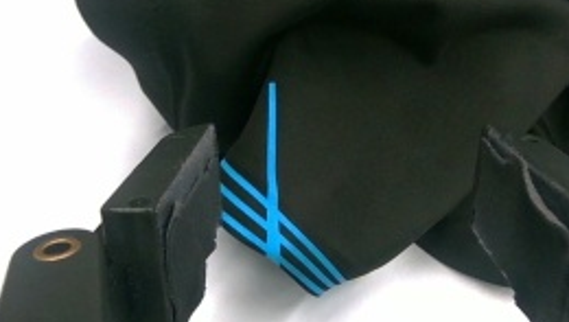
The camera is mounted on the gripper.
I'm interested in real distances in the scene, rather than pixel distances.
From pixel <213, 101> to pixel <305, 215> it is 5.1cm.
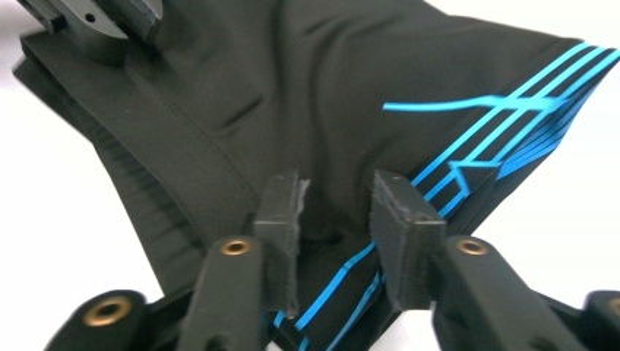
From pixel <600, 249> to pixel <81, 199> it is 21.8cm.
